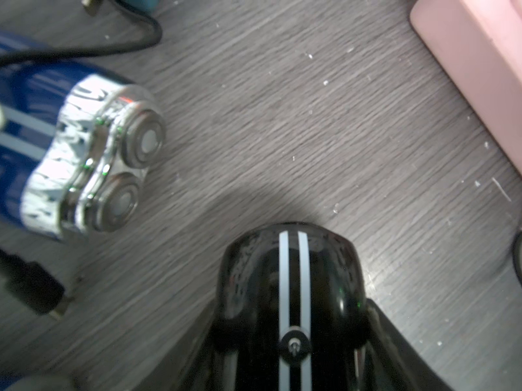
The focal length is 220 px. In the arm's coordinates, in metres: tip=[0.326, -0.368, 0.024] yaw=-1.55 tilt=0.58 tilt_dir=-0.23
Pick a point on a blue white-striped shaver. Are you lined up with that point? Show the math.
Blue white-striped shaver: pixel (67, 126)
Going straight down, the gripper lands at: (285, 305)
Offset right in the picture ≈ -0.068 m
Offset up in the picture ≈ 0.064 m
Picture right, in the arm's axes = (cos(yaw), sin(yaw)) = (cos(-1.55), sin(-1.55)) = (0.021, -1.000)
Picture up, in the arm's axes = (-sin(yaw), cos(yaw)) = (1.000, 0.021)
Move = offset right × picture right + offset up × picture up = -0.068 × (0.021, -1.000) + 0.064 × (1.000, 0.021) = (0.063, 0.069) m
Target = tip + move = (0.326, -0.368) + (0.063, 0.069) = (0.389, -0.299) m
Distance to move = √(0.063² + 0.069²) = 0.093 m
Lined up (within 0.02 m)? 0.093 ≥ 0.02, so no
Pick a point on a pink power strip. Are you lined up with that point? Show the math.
Pink power strip: pixel (513, 50)
Going straight down, the gripper lands at: (285, 305)
Offset right in the picture ≈ 0.096 m
Offset up in the picture ≈ 0.106 m
Picture right, in the arm's axes = (cos(yaw), sin(yaw)) = (cos(-1.55), sin(-1.55)) = (0.021, -1.000)
Picture up, in the arm's axes = (-sin(yaw), cos(yaw)) = (1.000, 0.021)
Move = offset right × picture right + offset up × picture up = 0.096 × (0.021, -1.000) + 0.106 × (1.000, 0.021) = (0.108, -0.094) m
Target = tip + move = (0.326, -0.368) + (0.108, -0.094) = (0.434, -0.462) m
Distance to move = √(0.108² + (-0.094)²) = 0.143 m
Lined up (within 0.02 m)? 0.143 ≥ 0.02, so no
